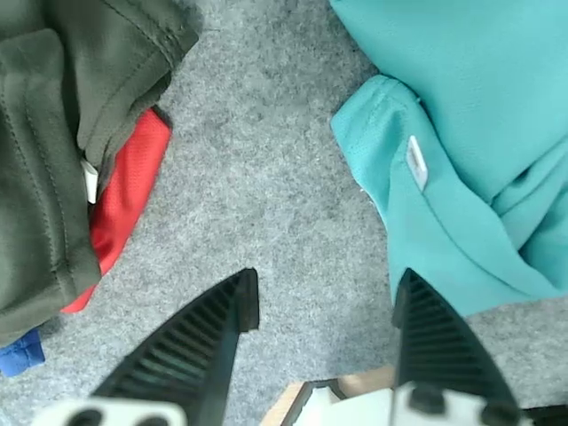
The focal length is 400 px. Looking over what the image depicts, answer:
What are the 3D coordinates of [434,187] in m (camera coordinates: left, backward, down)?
(-0.067, -0.172, -0.010)

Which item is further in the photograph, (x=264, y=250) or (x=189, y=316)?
(x=264, y=250)

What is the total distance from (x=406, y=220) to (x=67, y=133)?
0.13 meters

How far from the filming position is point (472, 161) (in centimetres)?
17.8

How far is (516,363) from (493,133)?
0.15m

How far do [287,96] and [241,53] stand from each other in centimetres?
2.4

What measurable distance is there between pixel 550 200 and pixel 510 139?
1.43 inches

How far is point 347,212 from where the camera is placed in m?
0.19

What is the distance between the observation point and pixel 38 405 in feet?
0.69

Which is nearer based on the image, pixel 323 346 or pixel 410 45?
pixel 410 45

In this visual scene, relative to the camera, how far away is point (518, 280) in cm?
18.0

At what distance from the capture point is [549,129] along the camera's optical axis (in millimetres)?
173

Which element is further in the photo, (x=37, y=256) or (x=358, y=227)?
(x=358, y=227)

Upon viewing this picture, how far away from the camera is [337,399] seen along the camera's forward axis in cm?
22.5

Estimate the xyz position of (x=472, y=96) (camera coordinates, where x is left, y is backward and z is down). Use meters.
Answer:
(-0.080, -0.165, -0.046)

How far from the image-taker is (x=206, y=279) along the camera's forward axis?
0.19 m

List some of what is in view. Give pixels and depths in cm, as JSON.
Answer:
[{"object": "teal shirt", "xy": [461, 143], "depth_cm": 17.5}, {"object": "blue shirt", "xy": [22, 356], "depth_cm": 17.3}, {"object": "red shirt", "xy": [129, 186], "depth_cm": 15.6}, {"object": "olive shirt", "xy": [62, 116], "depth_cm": 12.3}]

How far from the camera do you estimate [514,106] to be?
0.17 meters
